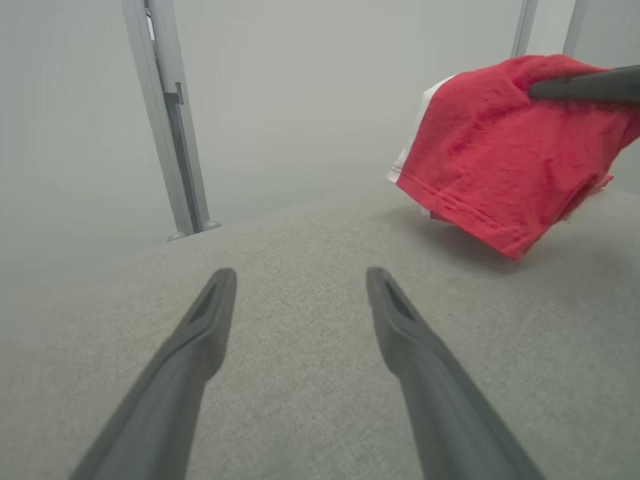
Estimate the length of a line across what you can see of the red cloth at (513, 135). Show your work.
Physical size ≈ 13.7 cm
Edges: (451, 78), (583, 200)
Size in the image = √((583 - 451)² + (200 - 78)²) = 180 px
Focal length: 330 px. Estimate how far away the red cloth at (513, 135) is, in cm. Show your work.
Depth = focal length · physical size / size in the image = 330 · 13.7 / 180 = 25.1 cm
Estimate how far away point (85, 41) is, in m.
0.445
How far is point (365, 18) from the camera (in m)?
0.657
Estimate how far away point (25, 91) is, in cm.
43.0
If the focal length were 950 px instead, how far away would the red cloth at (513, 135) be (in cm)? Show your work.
Depth = focal length · physical size / size in the image = 950 · 13.7 / 180 = 72.3 cm
